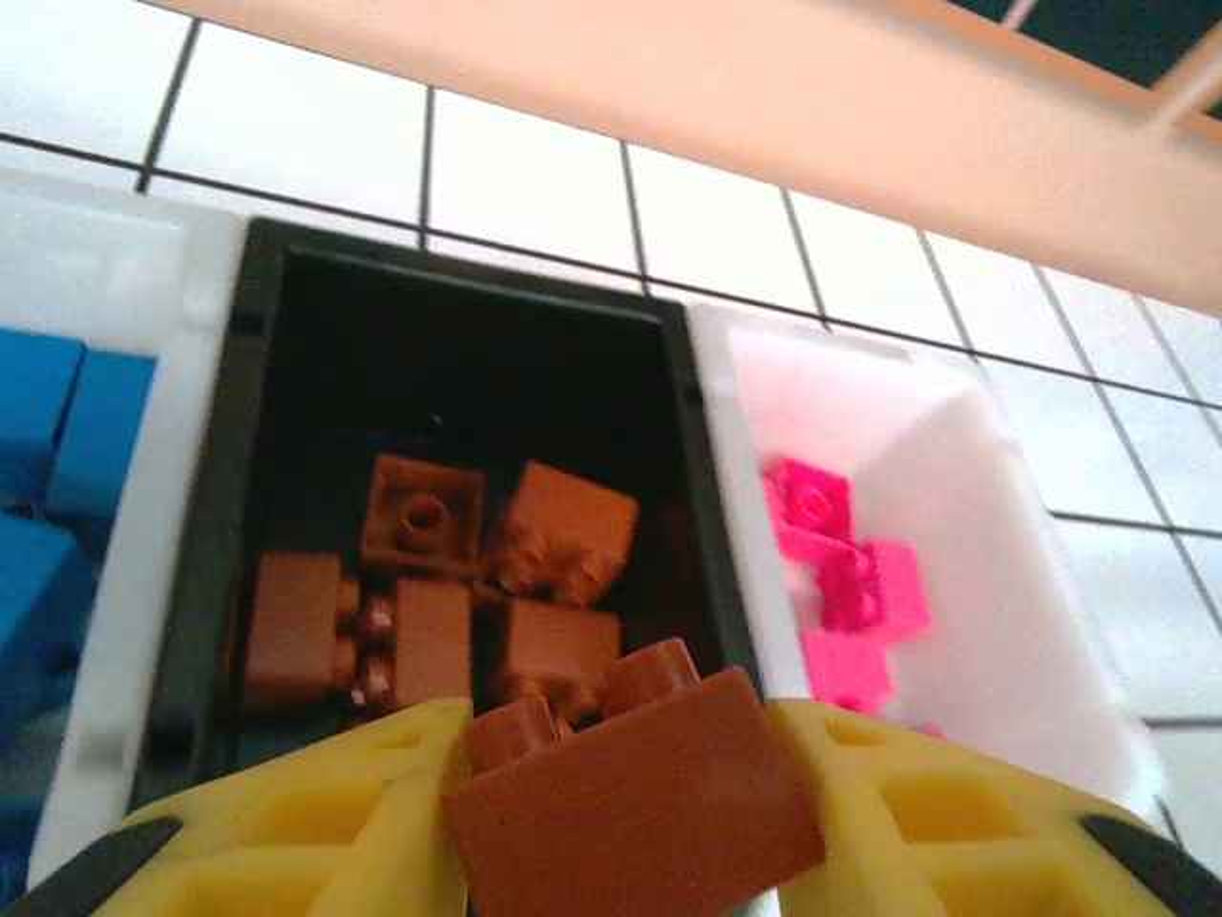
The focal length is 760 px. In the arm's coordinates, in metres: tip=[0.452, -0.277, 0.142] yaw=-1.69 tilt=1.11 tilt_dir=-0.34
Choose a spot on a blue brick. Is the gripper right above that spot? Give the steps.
Blue brick: at (111, 386)
Going straight down, the gripper lands at: (618, 738)
Gap right in the picture ≈ -0.099 m
Gap up in the picture ≈ 0.100 m
Picture right, in the arm's axes = (cos(yaw), sin(yaw)) = (cos(-1.69), sin(-1.69)) = (-0.119, -0.993)
Picture up, in the arm's axes = (-sin(yaw), cos(yaw)) = (0.993, -0.119)
Move = gap right × picture right + gap up × picture up = -0.099 × (-0.119, -0.993) + 0.100 × (0.993, -0.119) = (0.111, 0.086) m
Target = tip + move = (0.452, -0.277) + (0.111, 0.086) = (0.563, -0.191) m
Distance to move = √(0.111² + 0.086²) = 0.140 m
Lined up (within 0.02 m)? 0.140 ≥ 0.02, so no
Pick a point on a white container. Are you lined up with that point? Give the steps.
White container: at (121, 272)
Going straight down, the gripper lands at: (618, 738)
Gap right in the picture ≈ -0.099 m
Gap up in the picture ≈ 0.114 m
Picture right, in the arm's axes = (cos(yaw), sin(yaw)) = (cos(-1.69), sin(-1.69)) = (-0.119, -0.993)
Picture up, in the arm's axes = (-sin(yaw), cos(yaw)) = (0.993, -0.119)
Move = gap right × picture right + gap up × picture up = -0.099 × (-0.119, -0.993) + 0.114 × (0.993, -0.119) = (0.125, 0.085) m
Target = tip + move = (0.452, -0.277) + (0.125, 0.085) = (0.577, -0.192) m
Distance to move = √(0.125² + 0.085²) = 0.151 m
Lined up (within 0.02 m)? 0.151 ≥ 0.02, so no
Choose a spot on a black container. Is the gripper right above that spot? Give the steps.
Black container: at (367, 348)
Going straight down, the gripper lands at: (618, 738)
Gap right in the picture ≈ -0.041 m
Gap up in the picture ≈ 0.121 m
Picture right, in the arm's axes = (cos(yaw), sin(yaw)) = (cos(-1.69), sin(-1.69)) = (-0.119, -0.993)
Picture up, in the arm's axes = (-sin(yaw), cos(yaw)) = (0.993, -0.119)
Move = gap right × picture right + gap up × picture up = -0.041 × (-0.119, -0.993) + 0.121 × (0.993, -0.119) = (0.125, 0.026) m
Target = tip + move = (0.452, -0.277) + (0.125, 0.026) = (0.577, -0.251) m
Distance to move = √(0.125² + 0.026²) = 0.128 m
Lined up (within 0.02 m)? 0.128 ≥ 0.02, so no
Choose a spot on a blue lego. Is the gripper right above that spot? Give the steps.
Blue lego: at (41, 363)
Going straight down, the gripper lands at: (618, 738)
Gap right in the picture ≈ -0.116 m
Gap up in the picture ≈ 0.102 m
Picture right, in the arm's axes = (cos(yaw), sin(yaw)) = (cos(-1.69), sin(-1.69)) = (-0.119, -0.993)
Picture up, in the arm's axes = (-sin(yaw), cos(yaw)) = (0.993, -0.119)
Move = gap right × picture right + gap up × picture up = -0.116 × (-0.119, -0.993) + 0.102 × (0.993, -0.119) = (0.115, 0.103) m
Target = tip + move = (0.452, -0.277) + (0.115, 0.103) = (0.567, -0.174) m
Distance to move = √(0.115² + 0.103²) = 0.154 m
Lined up (within 0.02 m)? 0.154 ≥ 0.02, so no
